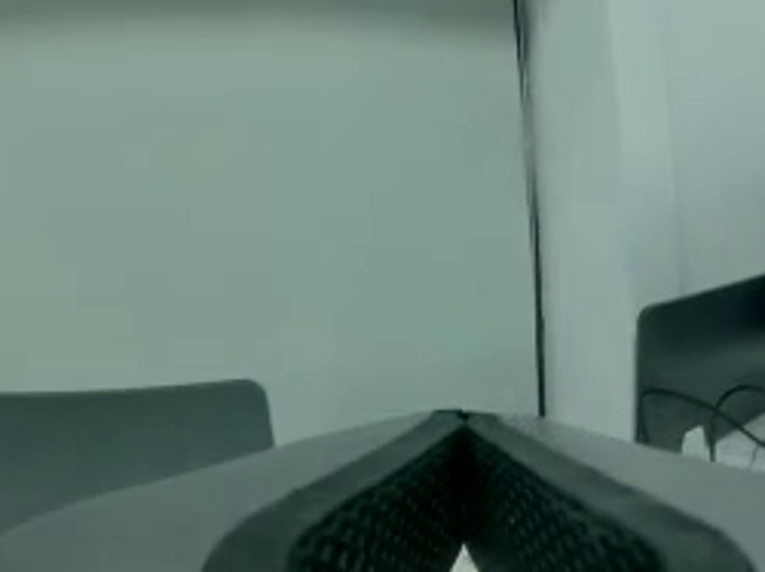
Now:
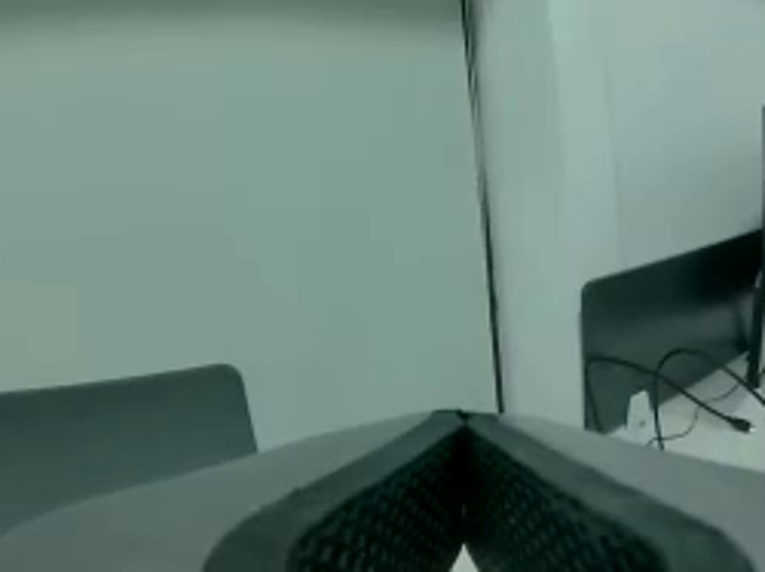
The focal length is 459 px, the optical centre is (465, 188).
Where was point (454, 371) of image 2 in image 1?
[495, 395]
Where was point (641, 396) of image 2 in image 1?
[696, 431]
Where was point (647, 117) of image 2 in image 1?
[709, 131]
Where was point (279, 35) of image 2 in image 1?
[325, 39]
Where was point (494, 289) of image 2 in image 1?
[541, 310]
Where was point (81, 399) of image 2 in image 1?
[97, 408]
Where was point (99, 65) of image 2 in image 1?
[141, 66]
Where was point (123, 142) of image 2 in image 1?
[163, 144]
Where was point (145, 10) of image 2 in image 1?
[189, 11]
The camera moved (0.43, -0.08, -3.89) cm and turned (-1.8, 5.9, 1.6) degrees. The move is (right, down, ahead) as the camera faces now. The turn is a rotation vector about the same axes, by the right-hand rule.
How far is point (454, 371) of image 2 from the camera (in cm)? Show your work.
In image 1: (495, 395)
Lens distortion: too large to triangulate
Depth ≈ 80.4 cm
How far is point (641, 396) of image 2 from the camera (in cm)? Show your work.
In image 1: (696, 431)
Lens distortion: too large to triangulate
Depth ≈ 64.1 cm
